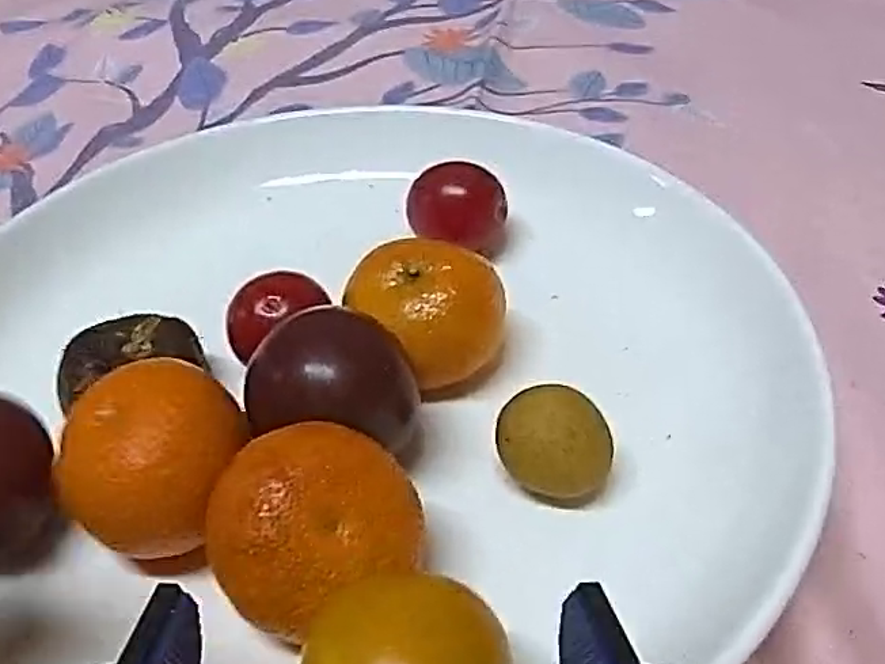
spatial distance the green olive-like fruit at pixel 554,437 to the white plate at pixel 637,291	79 mm
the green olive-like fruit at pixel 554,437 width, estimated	25 mm
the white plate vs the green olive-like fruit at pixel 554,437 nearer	the green olive-like fruit
